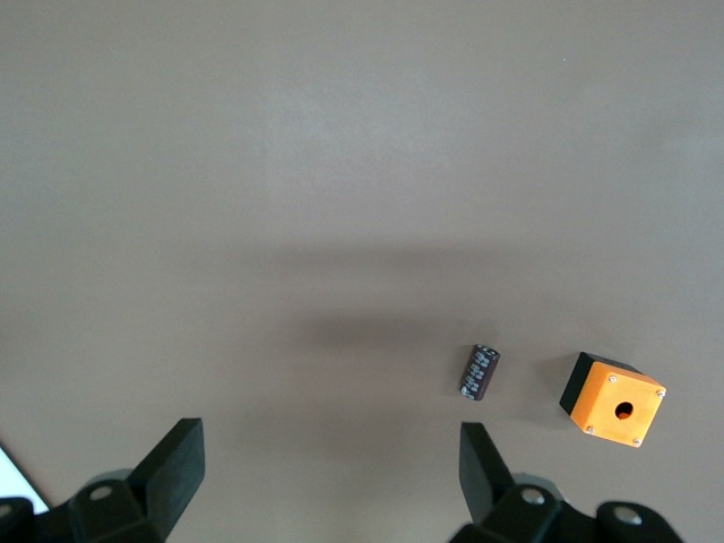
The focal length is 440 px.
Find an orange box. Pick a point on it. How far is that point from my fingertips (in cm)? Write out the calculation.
Where the fingertips would meet: at (336, 432), depth ≈ 16.4 cm
Orange box: at (615, 402), depth ≈ 48.9 cm
Ahead = object depth - fingertip depth = 48.9 - 16.4 = 32.5 cm
Right of the fingertips ≈ 29.4 cm
Down from the fingertips ≈ 8.6 cm
Straight-line distance = sqrt(ahead^2 + right^2 + down^2) = sqrt(32.5^2 + 29.4^2 + 8.6^2) = 44.7 cm
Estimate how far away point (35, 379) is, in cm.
54.3
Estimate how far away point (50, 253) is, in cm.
51.2
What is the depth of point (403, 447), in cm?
56.6
